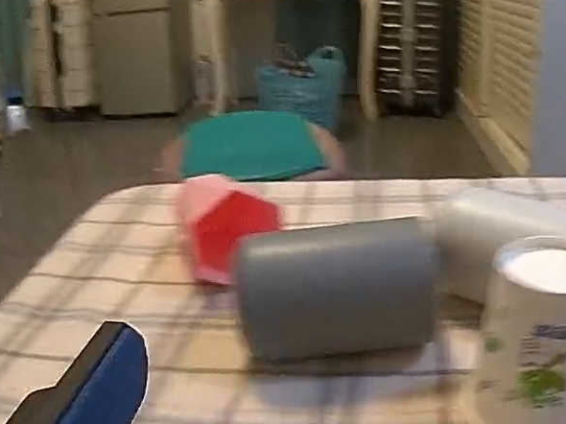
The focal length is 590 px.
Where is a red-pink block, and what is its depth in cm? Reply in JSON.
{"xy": [219, 209], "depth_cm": 36.0}
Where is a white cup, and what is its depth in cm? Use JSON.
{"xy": [549, 288], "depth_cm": 22.6}
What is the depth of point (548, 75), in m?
1.45
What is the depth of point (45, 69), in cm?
262.4
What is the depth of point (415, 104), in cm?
264.2
